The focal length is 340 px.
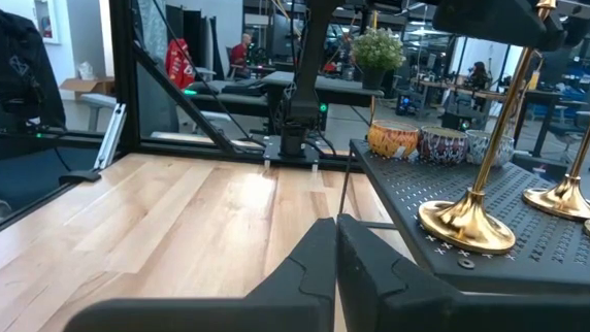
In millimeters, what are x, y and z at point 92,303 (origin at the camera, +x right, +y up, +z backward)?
(-195, -133, -327)

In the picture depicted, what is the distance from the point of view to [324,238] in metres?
0.08

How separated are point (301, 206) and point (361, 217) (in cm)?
10.2

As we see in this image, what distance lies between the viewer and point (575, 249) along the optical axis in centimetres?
22.8

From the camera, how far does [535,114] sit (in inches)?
137.22

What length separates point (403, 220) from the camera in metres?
0.25

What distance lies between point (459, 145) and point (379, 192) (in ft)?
0.56

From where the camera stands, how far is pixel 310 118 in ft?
2.34

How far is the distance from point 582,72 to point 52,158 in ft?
15.64

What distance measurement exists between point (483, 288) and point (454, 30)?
176mm

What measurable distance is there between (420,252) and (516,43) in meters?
0.14

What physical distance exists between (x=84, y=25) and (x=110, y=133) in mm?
3088

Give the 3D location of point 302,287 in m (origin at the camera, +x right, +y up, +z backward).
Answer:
(0.001, -0.022, -0.060)

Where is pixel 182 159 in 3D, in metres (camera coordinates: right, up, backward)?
(-0.249, 0.015, -0.752)

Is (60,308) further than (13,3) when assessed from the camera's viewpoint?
No

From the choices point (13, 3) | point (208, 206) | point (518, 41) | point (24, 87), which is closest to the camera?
point (518, 41)

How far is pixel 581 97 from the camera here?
358.6 cm

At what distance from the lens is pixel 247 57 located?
317.1 cm

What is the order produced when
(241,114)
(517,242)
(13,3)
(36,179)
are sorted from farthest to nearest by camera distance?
(13,3)
(241,114)
(36,179)
(517,242)

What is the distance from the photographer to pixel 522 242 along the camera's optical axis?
23.1cm

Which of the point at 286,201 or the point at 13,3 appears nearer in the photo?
the point at 286,201

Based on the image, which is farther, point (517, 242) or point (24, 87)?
point (24, 87)

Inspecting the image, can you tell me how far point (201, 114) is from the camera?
74.9 cm
